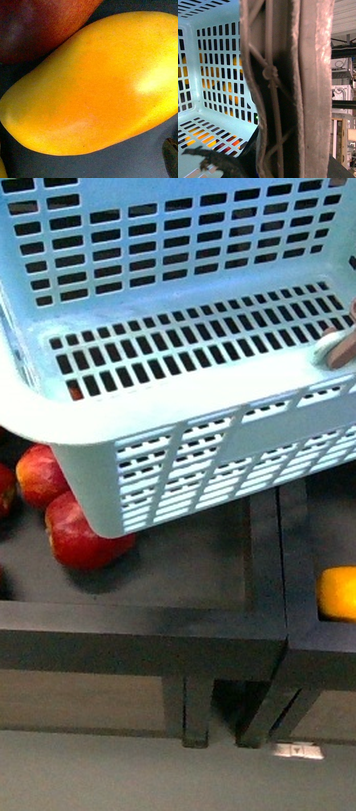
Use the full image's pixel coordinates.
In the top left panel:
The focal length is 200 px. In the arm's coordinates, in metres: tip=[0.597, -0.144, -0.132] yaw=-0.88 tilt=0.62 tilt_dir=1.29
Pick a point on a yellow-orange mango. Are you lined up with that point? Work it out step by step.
Yellow-orange mango: at (109, 82)
Spot straight below the gripper: (80, 143)
Error right in the picture ≈ 0.015 m
Error up in the picture ≈ 0.031 m
Picture right, in the arm's axes = (cos(yaw), sin(yaw)) = (cos(-0.88), sin(-0.88)) = (0.637, -0.771)
Picture up, in the arm's axes = (-sin(yaw), cos(yaw)) = (0.771, 0.637)
Move = error right × picture right + error up × picture up = 0.015 × (0.637, -0.771) + 0.031 × (0.771, 0.637) = (0.033, 0.008) m
New position = tip + move = (0.597, -0.144) + (0.033, 0.008) = (0.630, -0.136) m
Length of the move = √(0.033² + 0.008²) = 0.034 m
Lined up (within 0.02 m)? 0.034 ≥ 0.02, so no
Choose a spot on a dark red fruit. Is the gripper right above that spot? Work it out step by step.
Dark red fruit: at (35, 13)
Spot straight below the gripper: (80, 143)
Error right in the picture ≈ -0.016 m
Error up in the picture ≈ 0.061 m
Picture right, in the arm's axes = (cos(yaw), sin(yaw)) = (cos(-0.88), sin(-0.88)) = (0.637, -0.771)
Picture up, in the arm's axes = (-sin(yaw), cos(yaw)) = (0.771, 0.637)
Move = error right × picture right + error up × picture up = -0.016 × (0.637, -0.771) + 0.061 × (0.771, 0.637) = (0.037, 0.051) m
New position = tip + move = (0.597, -0.144) + (0.037, 0.051) = (0.634, -0.093) m
Length of the move = √(0.037² + 0.051²) = 0.063 m
Lined up (within 0.02 m)? 0.063 ≥ 0.02, so no
